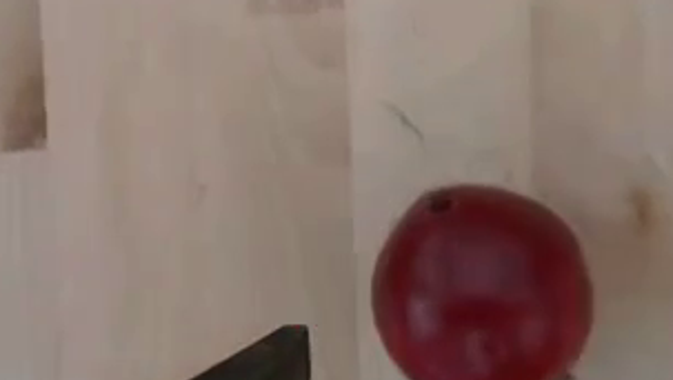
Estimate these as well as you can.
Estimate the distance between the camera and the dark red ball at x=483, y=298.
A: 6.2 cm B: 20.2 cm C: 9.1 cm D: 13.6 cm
D
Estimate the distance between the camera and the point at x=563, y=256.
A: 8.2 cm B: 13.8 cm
B
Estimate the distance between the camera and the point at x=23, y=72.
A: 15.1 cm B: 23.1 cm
B
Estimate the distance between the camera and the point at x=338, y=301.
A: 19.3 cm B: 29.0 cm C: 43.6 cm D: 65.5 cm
A
